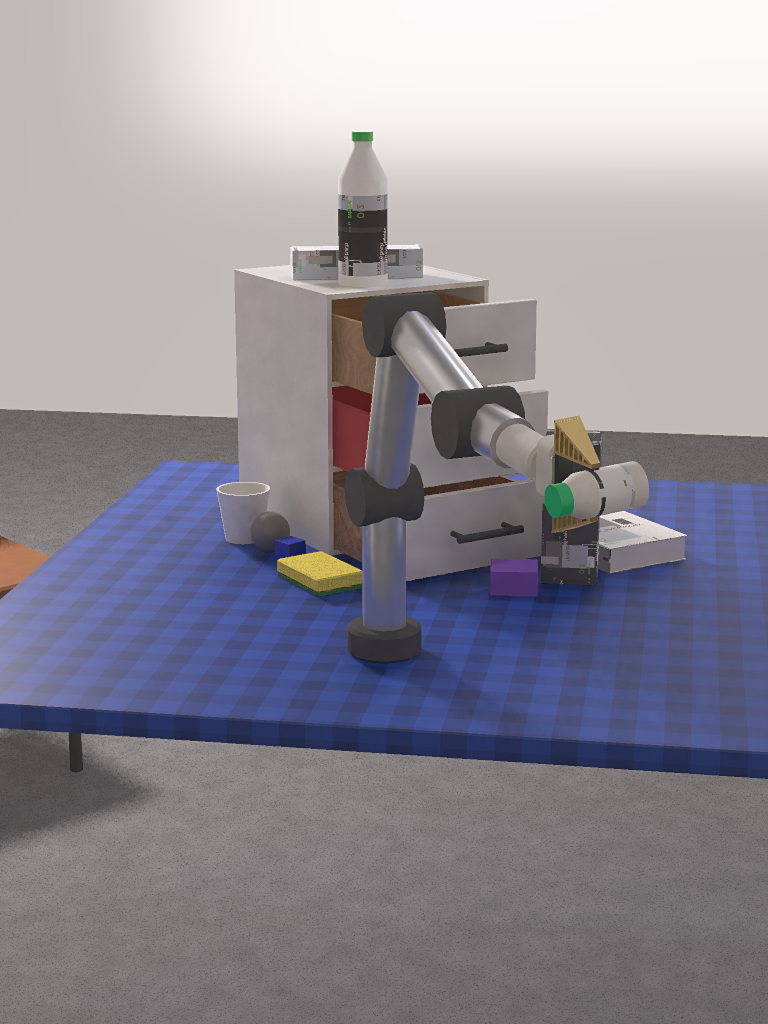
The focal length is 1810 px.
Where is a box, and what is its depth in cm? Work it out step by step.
Location: (514, 577)
Edges: (490, 578), (537, 578)
Size in pixels = 537 − 490 = 47 px
Physical size ≈ 6.2 cm
Distance from the camera = focal length × physical size ÷ size in pixels = 1810 × 6.2 ÷ 47 = 238.8 cm
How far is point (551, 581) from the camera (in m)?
2.430
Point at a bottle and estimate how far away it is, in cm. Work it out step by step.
Location: (362, 217)
Edges: (363, 131), (363, 286)
Size in pixels = 286 − 131 = 155 px
Physical size ≈ 21.2 cm
Distance from the camera = focal length × physical size ÷ size in pixels = 1810 × 21.2 ÷ 155 = 247.6 cm
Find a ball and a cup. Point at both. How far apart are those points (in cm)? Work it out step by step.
Ball: at (269, 530), depth ≈ 254.6 cm
Cup: at (241, 508), depth ≈ 258.9 cm
Offset in the image plane ≈ 5.3 cm
Depth offset = 258.9 − 254.6 = 4.3 cm
Total distance = √(offset in the image plane² + depth offset²) = √(5.3² + 4.3²) = 6.8 cm
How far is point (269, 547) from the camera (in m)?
2.557
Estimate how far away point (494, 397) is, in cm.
179.8
